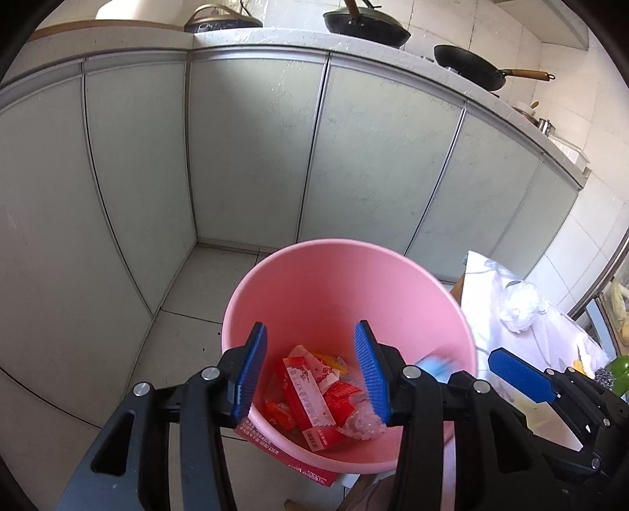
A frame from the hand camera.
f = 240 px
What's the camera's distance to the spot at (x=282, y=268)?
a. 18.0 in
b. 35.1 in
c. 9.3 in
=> c
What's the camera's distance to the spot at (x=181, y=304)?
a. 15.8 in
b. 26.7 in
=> b
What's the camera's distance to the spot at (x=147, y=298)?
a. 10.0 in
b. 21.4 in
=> b
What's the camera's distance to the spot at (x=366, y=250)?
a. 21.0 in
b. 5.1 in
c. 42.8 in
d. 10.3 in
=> d
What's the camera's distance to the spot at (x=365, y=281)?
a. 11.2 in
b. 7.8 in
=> a
